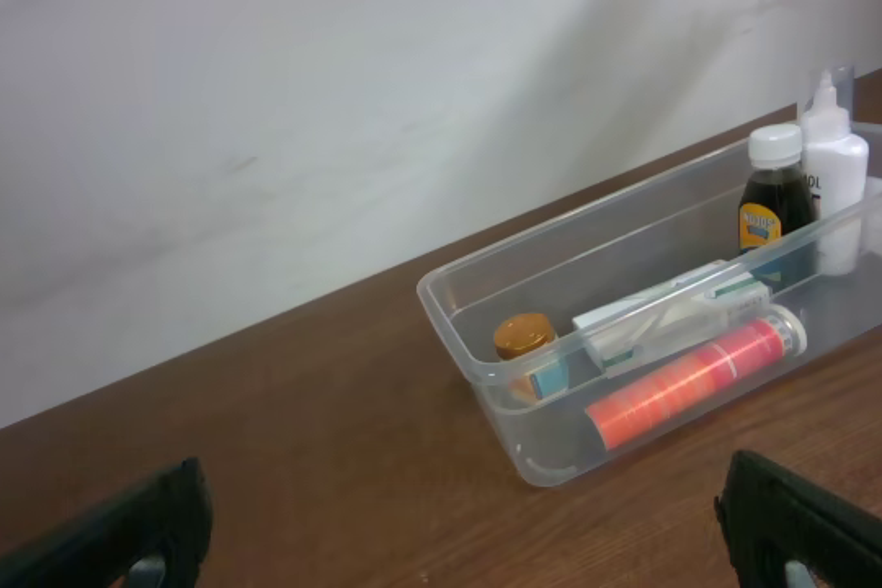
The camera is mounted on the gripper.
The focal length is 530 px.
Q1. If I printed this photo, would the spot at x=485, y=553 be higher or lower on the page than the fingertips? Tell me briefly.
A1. In the photo, the spot at x=485, y=553 appears lower than the fingertips.

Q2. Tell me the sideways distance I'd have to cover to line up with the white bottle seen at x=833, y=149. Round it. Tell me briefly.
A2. About 24 cm right, I think.

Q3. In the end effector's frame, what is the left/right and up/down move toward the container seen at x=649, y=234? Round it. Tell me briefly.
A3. Go 13 cm right and 6 cm down.

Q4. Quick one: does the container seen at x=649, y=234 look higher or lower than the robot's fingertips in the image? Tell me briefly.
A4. The container seen at x=649, y=234 is higher in the image.

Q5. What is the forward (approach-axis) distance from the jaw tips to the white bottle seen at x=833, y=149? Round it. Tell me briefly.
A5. Estimated 28 cm.

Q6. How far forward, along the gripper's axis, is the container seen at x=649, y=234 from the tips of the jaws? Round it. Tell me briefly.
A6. Around 30 cm to go.

